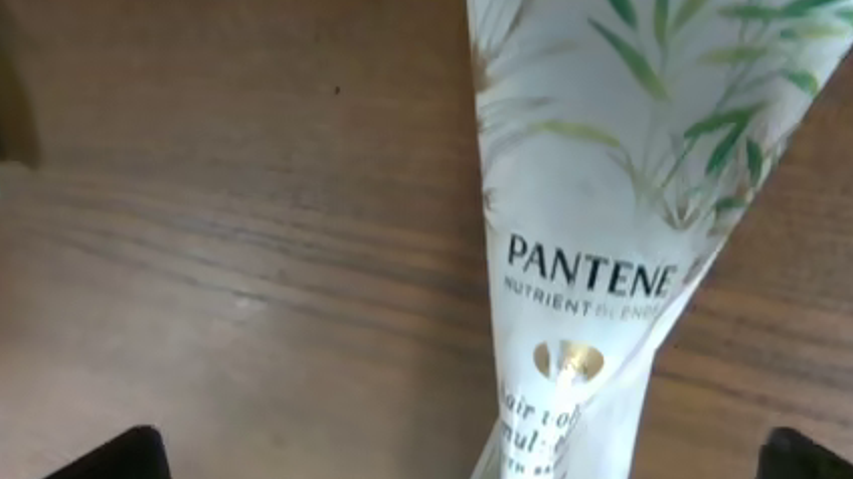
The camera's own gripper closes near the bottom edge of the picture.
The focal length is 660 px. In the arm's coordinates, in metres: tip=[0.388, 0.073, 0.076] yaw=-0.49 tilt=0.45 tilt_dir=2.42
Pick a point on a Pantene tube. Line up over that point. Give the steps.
Pantene tube: at (620, 168)
Going straight down, the gripper lands at: (516, 375)
Error right in the image ≈ 0.013 m
Error up in the image ≈ 0.039 m
Image right, in the arm's axes = (cos(yaw), sin(yaw)) = (cos(-0.49), sin(-0.49)) = (0.882, -0.471)
Image up, in the arm's axes = (-sin(yaw), cos(yaw)) = (0.471, 0.882)
Move = error right · image right + error up · image up = 0.013 · (0.882, -0.471) + 0.039 · (0.471, 0.882) = (0.030, 0.028) m
Target = tip + move = (0.388, 0.073) + (0.030, 0.028) = (0.418, 0.101) m
Length of the move = √(0.030² + 0.028²) = 0.041 m
Already lined up (within 0.02 m)? 0.041 ≥ 0.02, so no
